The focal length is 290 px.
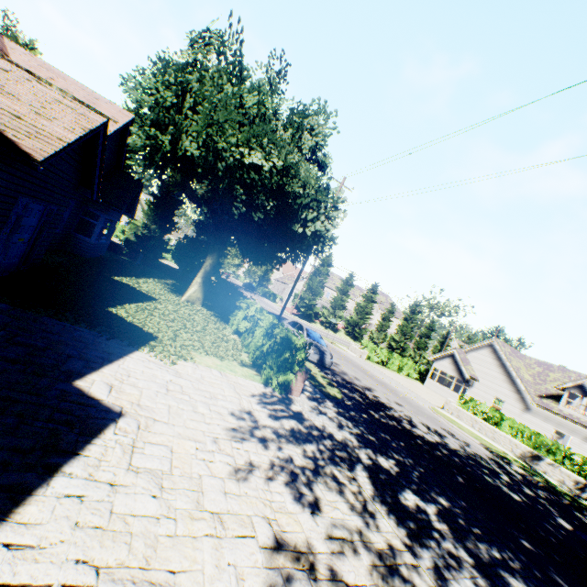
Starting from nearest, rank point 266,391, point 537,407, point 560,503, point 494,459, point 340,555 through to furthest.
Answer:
point 340,555 < point 266,391 < point 560,503 < point 494,459 < point 537,407

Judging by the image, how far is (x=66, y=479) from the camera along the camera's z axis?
10.7 feet

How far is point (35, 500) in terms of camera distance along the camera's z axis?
2.90 m

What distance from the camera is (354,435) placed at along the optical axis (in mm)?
8398

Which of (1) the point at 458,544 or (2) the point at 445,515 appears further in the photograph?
(2) the point at 445,515

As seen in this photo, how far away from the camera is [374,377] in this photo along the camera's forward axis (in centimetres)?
2192

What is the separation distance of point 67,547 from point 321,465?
4.47 meters

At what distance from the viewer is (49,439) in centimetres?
365

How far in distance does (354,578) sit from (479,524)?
15.5 ft

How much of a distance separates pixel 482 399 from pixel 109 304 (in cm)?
3278

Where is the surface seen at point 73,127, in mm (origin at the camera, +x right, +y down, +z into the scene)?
(-5701, -4320, 7617)

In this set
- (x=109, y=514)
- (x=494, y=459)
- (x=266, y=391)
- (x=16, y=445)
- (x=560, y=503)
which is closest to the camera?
(x=109, y=514)

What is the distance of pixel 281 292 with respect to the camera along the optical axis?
68312 mm

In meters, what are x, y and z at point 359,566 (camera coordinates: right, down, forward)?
(0.89, 3.67, 3.94)

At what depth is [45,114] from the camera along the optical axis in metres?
7.30

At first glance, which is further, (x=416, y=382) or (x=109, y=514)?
(x=416, y=382)

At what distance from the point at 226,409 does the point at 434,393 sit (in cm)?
2975

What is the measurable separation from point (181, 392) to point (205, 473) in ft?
7.87

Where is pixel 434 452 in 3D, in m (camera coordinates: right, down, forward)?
(4.99, 5.64, 10.40)

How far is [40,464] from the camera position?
10.8 ft

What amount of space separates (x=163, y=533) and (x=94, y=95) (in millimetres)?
18430

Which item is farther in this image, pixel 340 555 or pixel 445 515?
pixel 445 515

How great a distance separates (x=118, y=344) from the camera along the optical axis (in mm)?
7258
